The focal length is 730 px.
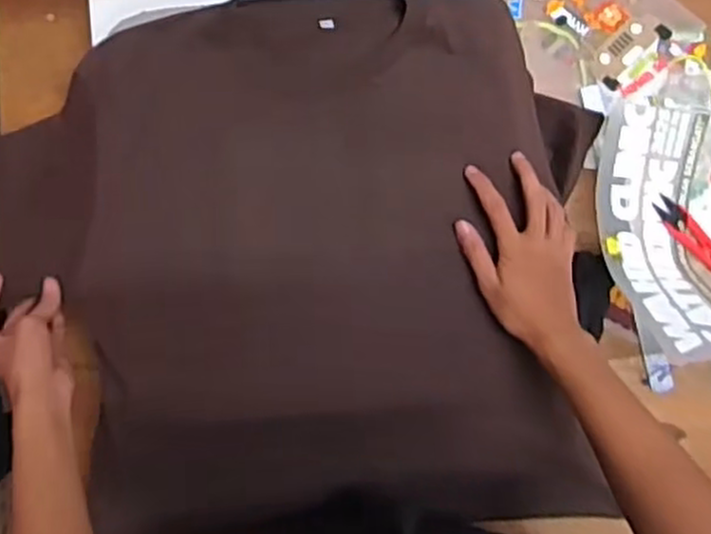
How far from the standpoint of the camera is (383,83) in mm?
697

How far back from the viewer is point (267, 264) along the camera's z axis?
29.38 inches

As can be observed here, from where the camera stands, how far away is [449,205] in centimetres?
72.1

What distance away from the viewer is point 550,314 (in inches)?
26.41

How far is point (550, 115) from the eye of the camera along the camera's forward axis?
31.25 inches

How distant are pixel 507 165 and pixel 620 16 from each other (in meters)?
0.26

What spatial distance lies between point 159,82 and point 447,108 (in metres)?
0.28

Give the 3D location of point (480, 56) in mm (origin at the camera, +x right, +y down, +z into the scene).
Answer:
(119, -203, 689)

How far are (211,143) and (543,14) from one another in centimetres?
40.6

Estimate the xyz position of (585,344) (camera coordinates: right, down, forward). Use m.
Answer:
(0.192, 0.061, 0.656)

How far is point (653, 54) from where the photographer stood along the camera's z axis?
814mm

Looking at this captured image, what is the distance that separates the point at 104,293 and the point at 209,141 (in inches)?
6.97

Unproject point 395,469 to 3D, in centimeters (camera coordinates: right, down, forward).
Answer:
(3.6, 19.5, 77.3)

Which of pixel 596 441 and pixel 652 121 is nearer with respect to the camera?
pixel 596 441

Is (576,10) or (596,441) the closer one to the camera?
(596,441)

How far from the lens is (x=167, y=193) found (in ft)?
2.30

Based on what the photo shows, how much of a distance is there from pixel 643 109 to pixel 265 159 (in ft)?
1.27

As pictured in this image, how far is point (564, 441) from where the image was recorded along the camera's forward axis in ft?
2.39

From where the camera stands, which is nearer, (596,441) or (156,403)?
(596,441)

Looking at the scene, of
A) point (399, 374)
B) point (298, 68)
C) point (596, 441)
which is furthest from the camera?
point (399, 374)

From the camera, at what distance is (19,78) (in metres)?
0.75

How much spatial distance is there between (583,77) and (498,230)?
0.25 meters

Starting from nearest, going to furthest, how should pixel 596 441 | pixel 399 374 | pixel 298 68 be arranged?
pixel 596 441 → pixel 298 68 → pixel 399 374
